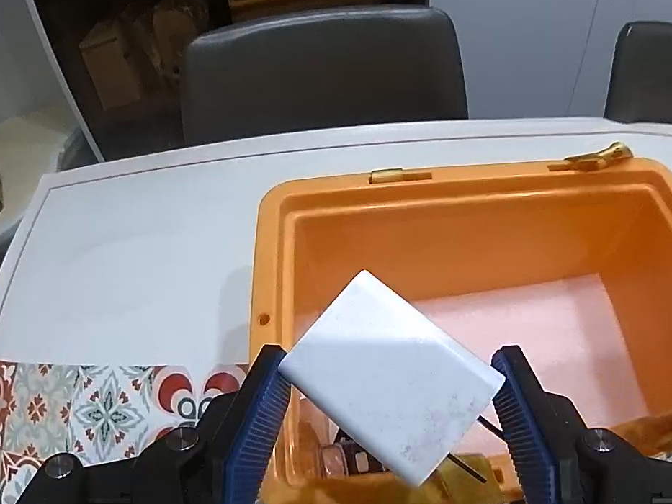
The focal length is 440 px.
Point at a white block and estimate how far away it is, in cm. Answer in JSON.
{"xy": [377, 366], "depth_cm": 9.6}
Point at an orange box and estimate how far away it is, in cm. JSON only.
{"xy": [509, 252], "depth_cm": 32.9}
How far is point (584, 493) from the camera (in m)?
0.063
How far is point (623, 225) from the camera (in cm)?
31.8
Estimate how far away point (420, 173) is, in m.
0.275
